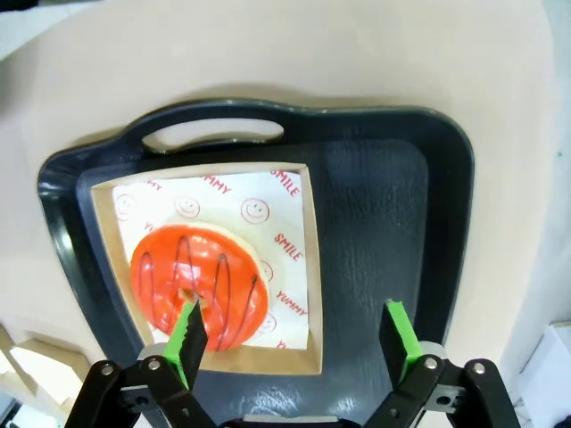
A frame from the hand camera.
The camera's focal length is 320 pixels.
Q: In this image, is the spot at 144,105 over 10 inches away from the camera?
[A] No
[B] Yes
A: [A]
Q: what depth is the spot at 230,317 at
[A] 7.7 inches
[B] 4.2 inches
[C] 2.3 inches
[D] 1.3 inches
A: [A]
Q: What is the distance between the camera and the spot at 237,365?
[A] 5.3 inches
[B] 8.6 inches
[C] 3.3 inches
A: [B]
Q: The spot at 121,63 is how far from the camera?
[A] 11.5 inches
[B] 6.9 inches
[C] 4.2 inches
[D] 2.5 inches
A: [B]
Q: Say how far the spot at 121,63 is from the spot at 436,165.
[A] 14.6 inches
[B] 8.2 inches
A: [B]
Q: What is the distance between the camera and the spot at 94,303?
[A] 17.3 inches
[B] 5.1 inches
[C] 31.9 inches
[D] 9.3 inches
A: [D]
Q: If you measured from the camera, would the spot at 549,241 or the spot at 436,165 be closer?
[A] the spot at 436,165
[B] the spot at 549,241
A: [A]
